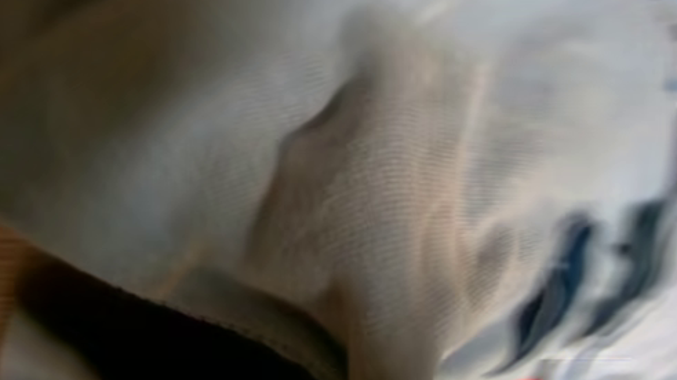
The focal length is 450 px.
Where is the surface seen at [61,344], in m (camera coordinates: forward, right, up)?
(0.130, -0.079, -0.044)

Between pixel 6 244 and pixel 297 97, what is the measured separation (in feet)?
0.269

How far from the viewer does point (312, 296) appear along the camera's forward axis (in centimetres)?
10.0

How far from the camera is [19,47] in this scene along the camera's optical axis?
10.1 cm

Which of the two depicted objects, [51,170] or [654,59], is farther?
[654,59]

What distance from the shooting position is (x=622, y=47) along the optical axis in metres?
0.134

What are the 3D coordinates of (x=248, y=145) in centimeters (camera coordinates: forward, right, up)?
(11.2, -2.2, 1.1)

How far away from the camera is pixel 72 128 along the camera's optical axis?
0.106 metres

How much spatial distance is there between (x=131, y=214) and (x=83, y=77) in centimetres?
3.3

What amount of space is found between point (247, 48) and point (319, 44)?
1.7 centimetres

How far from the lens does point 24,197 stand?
11.1 cm

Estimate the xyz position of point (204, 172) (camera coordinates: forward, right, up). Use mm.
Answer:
(112, -32, 4)

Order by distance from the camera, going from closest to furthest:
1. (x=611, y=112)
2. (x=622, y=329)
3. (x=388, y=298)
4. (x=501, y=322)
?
(x=388, y=298)
(x=611, y=112)
(x=501, y=322)
(x=622, y=329)

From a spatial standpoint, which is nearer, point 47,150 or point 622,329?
point 47,150

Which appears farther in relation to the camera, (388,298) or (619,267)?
(619,267)

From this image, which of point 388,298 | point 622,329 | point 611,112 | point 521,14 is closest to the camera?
point 388,298

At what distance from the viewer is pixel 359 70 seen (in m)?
0.114

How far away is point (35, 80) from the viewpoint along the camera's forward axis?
103 millimetres

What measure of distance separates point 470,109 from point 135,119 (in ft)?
0.288

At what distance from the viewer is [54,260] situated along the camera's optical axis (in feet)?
0.401

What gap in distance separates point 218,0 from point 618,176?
146 millimetres

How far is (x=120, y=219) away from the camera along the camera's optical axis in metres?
0.114

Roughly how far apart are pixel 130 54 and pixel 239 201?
4.0 cm
